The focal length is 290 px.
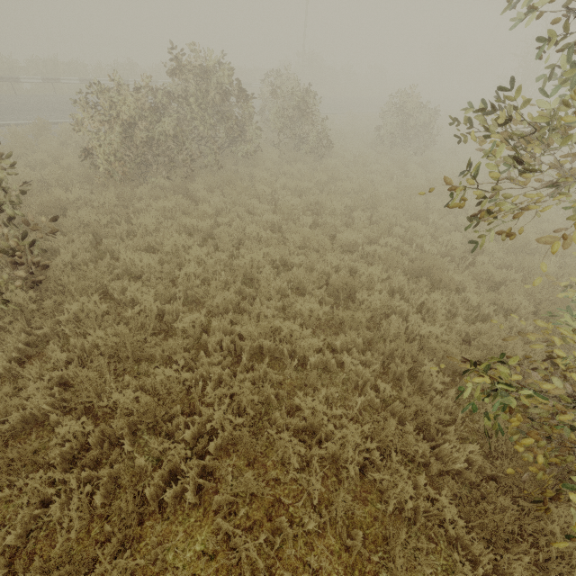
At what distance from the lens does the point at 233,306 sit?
18.5 feet

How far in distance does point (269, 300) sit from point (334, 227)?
3667mm

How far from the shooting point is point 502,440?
405 centimetres

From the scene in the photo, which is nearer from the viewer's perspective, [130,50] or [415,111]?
[415,111]

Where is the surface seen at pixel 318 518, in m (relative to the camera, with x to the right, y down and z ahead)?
(0.33, 2.51, 3.14)

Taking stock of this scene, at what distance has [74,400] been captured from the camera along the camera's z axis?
155 inches

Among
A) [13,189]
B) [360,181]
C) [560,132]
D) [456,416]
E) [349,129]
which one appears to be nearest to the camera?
[560,132]

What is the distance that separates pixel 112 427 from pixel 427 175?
1361 cm

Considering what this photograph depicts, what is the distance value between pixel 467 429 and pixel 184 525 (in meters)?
3.98

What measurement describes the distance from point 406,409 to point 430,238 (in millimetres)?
5578

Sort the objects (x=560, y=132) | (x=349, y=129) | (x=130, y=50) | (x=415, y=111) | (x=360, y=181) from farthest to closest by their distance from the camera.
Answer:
1. (x=130, y=50)
2. (x=349, y=129)
3. (x=415, y=111)
4. (x=360, y=181)
5. (x=560, y=132)

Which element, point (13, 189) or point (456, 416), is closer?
point (456, 416)

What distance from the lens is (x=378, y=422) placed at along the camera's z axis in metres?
4.23

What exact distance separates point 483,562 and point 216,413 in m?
3.18

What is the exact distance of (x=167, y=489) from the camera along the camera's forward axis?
3127mm

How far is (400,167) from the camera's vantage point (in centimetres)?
1282

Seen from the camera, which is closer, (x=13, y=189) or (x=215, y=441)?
(x=215, y=441)

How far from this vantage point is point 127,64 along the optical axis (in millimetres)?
23547

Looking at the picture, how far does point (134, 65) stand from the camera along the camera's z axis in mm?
23250

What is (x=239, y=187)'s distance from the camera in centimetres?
902

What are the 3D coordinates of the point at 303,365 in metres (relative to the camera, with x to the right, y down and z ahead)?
(0.27, 1.31, 4.86)
